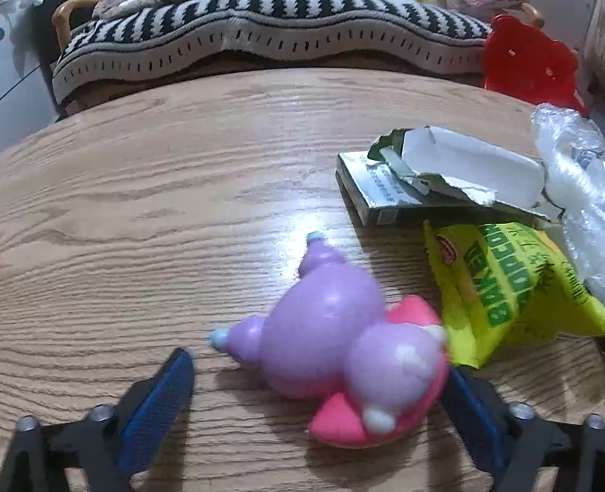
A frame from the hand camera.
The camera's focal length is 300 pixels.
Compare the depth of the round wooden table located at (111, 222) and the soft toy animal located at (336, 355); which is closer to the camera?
soft toy animal

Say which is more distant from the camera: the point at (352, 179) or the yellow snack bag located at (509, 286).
point at (352, 179)

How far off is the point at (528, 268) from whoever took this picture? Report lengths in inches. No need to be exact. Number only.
4

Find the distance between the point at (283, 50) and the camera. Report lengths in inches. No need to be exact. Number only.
27

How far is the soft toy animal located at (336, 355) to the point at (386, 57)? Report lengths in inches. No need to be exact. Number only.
35

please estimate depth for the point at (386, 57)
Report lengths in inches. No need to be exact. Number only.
29

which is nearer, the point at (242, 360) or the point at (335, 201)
point at (242, 360)

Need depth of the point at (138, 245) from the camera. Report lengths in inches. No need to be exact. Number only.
6

